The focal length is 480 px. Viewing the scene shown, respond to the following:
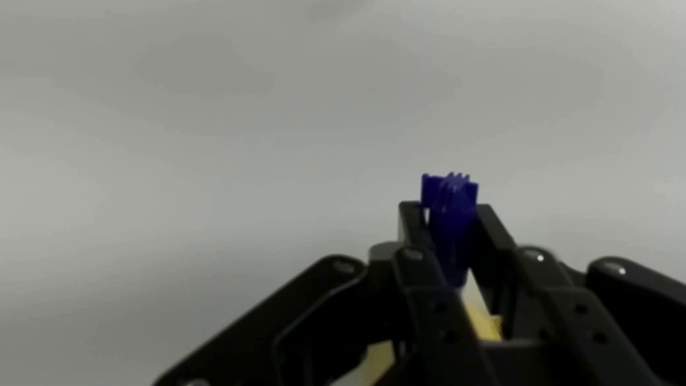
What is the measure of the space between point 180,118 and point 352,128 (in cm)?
10.3

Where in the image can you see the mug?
[481,322]

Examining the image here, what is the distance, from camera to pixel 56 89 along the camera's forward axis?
11.50 inches

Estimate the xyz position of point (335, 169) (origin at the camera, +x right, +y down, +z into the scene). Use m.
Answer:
(-0.004, -0.014, 0.292)

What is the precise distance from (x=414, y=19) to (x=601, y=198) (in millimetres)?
157

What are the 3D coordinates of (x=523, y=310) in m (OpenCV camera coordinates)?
(0.044, 0.028, 0.116)

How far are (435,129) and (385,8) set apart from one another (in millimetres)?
78

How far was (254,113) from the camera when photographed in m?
0.29

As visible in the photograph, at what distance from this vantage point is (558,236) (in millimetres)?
290

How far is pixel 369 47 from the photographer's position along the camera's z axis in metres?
0.28

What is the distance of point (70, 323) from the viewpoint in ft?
1.01

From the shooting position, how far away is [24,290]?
0.31m

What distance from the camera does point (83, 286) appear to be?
0.30m

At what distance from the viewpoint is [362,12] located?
0.28 m

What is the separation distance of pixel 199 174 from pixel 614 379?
25.7cm
